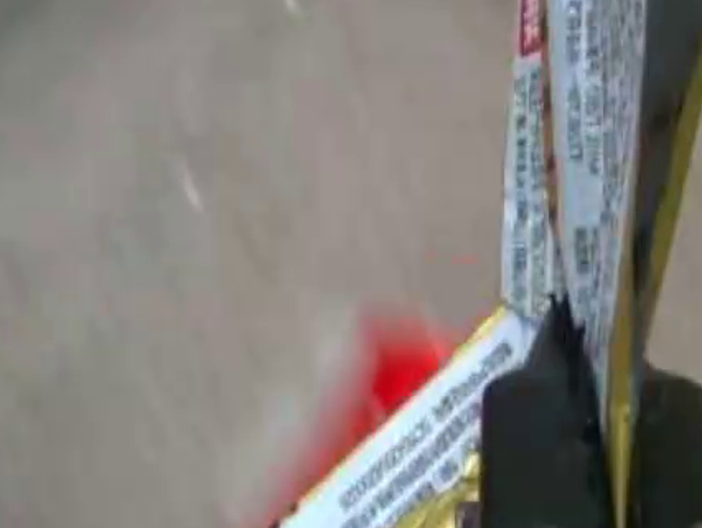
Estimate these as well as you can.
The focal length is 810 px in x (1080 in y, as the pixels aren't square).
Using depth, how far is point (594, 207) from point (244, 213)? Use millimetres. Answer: 383 millimetres.
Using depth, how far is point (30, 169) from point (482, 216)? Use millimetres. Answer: 329 millimetres.
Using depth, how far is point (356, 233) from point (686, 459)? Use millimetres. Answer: 351 millimetres.
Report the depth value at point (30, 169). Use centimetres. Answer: 60.1 centimetres.
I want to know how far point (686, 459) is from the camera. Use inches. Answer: 4.2 inches.
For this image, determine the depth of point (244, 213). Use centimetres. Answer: 49.4 centimetres.
